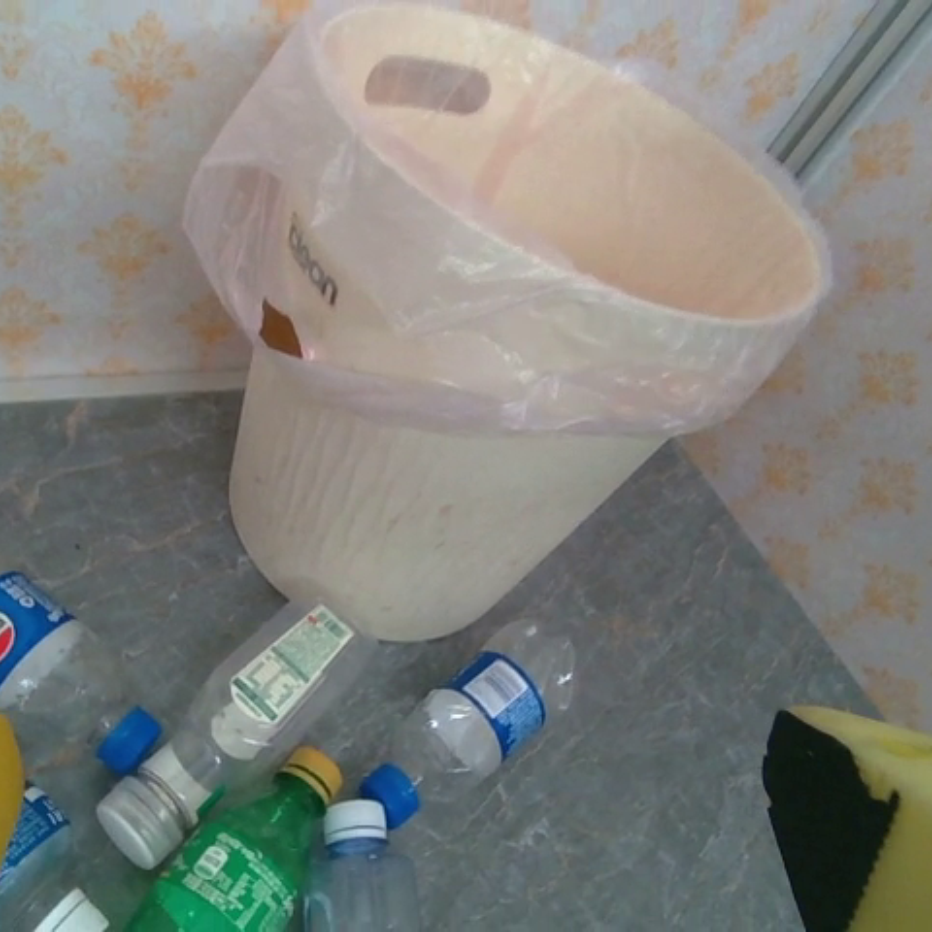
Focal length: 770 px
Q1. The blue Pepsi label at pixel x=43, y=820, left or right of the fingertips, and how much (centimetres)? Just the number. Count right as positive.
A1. -14.7

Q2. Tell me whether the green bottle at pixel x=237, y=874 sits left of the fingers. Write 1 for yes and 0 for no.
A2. 1

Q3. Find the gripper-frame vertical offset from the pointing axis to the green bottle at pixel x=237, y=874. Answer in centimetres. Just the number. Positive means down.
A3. 23.3

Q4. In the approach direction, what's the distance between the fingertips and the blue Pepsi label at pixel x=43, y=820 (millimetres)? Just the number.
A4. 155

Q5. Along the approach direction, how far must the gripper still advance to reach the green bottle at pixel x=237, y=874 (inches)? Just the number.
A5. 5.9

